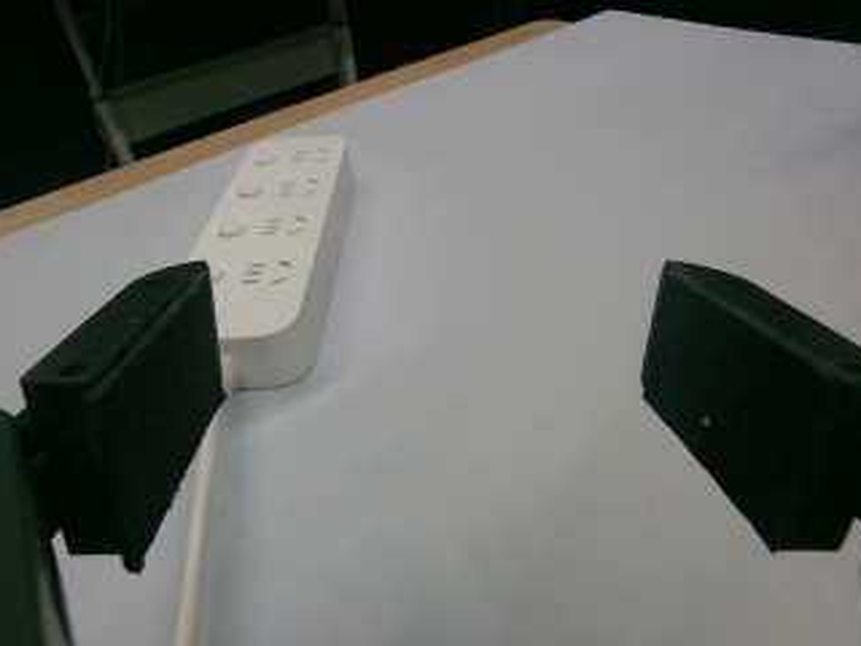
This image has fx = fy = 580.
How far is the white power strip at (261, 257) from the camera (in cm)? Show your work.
Actual size ~ 7.5 cm
Endpoints: (196, 243), (336, 273)
Apparent size = sqrt((336 - 196)**2 + (273 - 243)**2) = 143 px
Distance = focal length * actual size / apparent size = 580 * 7.5 / 143 = 30.4 cm
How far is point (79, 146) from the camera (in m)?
1.654
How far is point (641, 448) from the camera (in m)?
0.213
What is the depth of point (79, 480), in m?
0.073
